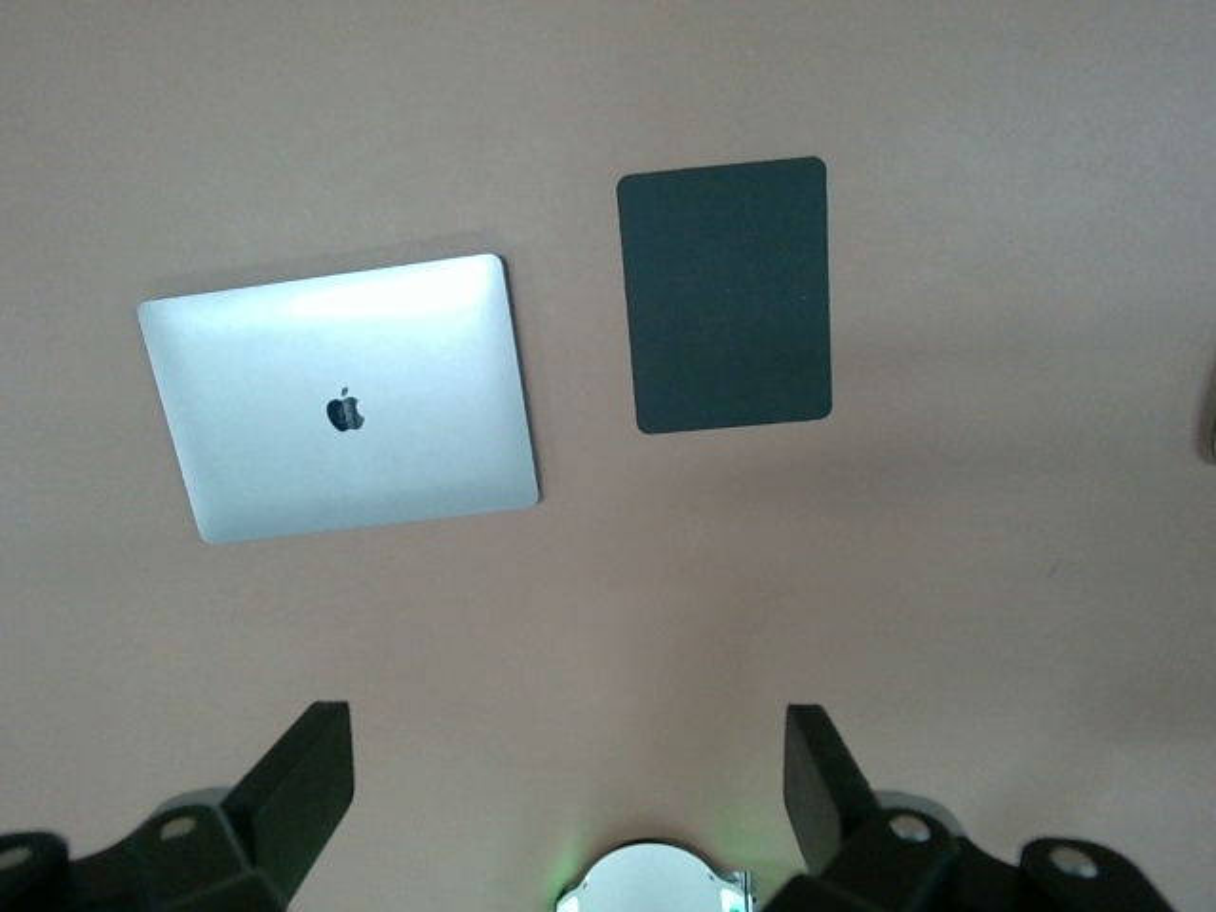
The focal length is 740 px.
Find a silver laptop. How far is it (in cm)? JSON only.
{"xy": [352, 399], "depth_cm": 61.3}
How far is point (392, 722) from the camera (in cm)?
69.6
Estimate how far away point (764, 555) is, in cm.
65.2
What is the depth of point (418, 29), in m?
0.552
